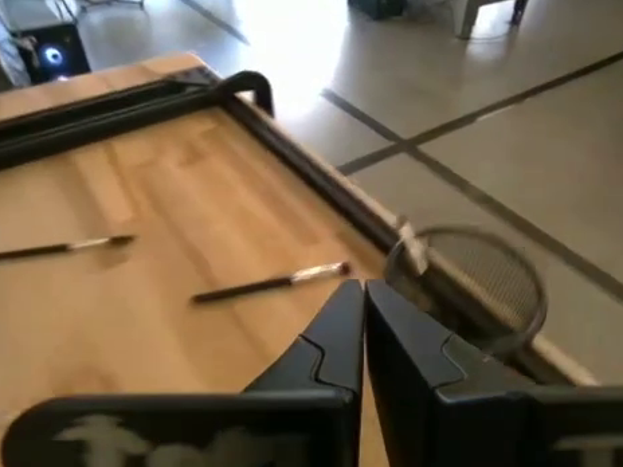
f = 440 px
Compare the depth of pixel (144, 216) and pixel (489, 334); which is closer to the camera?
That's pixel (489, 334).

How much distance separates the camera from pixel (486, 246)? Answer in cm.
Depth: 26.4 cm.

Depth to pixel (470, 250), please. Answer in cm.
Looks like 26.5 cm.

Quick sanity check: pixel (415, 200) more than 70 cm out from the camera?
yep

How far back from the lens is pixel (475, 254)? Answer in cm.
Roughly 26.4 cm from the viewpoint.

